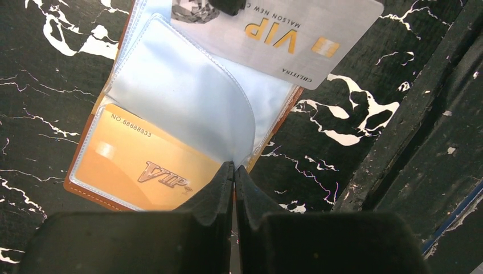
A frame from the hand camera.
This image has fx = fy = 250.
> In a left-right mirrored copy of the photo, which side of the whitish credit card at (289, 37) is the gold card at (136, 166) on, right or left?
A: left
B: right
B
> Seen from the reverse side of a transparent slide of this photo, which side of the whitish credit card at (289, 37) is the gold card at (136, 166) on: left or right?
A: right
B: left
A
